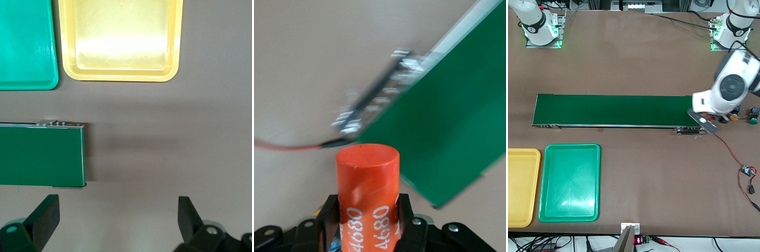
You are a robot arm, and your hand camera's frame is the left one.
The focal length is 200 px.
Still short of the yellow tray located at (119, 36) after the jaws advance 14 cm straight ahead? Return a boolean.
True
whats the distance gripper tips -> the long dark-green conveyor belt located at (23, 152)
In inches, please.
15.7 in
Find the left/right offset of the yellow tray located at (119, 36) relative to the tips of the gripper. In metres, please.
0.019 m to the left
